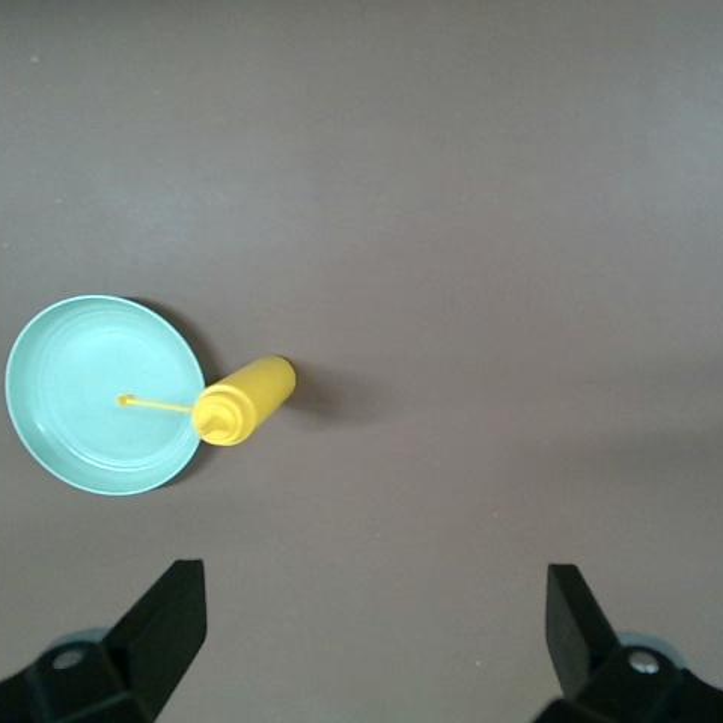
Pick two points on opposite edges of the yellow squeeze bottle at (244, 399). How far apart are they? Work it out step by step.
Real span ≈ 4.4 cm
Edges: (223, 378), (264, 419)
Span in the image = √((264 - 223)² + (419 - 378)²) = 58 px
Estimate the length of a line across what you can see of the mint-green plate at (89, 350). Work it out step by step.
Real span ≈ 19.6 cm
Edges: (93, 491), (113, 297)
Span in the image = √((113 - 93)² + (491 - 297)²) = 195 px
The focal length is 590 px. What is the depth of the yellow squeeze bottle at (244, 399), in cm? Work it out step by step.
Depth = focal length · real span / span in the image = 590 · 4.4 / 58 = 44.8 cm
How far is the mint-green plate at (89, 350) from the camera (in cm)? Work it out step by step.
Depth = focal length · real span / span in the image = 590 · 19.6 / 195 = 59.3 cm
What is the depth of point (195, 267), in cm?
55.4
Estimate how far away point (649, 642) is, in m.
0.600
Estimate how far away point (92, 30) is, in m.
0.520
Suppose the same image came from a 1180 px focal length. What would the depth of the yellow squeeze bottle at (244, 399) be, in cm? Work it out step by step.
Depth = focal length · real span / span in the image = 1180 · 4.4 / 58 = 89.5 cm
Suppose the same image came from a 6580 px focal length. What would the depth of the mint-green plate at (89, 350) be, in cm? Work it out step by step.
Depth = focal length · real span / span in the image = 6580 · 19.6 / 195 = 661.4 cm
